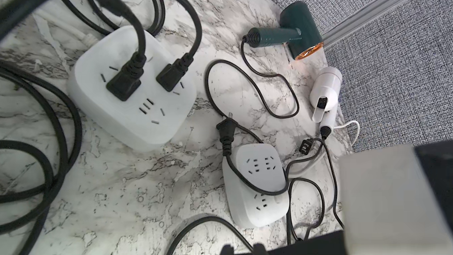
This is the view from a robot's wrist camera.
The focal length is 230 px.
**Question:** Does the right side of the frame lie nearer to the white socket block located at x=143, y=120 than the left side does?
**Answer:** No

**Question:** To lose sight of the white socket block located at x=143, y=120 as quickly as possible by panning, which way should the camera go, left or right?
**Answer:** Right

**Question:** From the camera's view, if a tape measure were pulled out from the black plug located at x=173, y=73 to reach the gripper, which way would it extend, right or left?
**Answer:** Right

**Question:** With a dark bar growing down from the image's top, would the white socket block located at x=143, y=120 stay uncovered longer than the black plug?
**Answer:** Yes

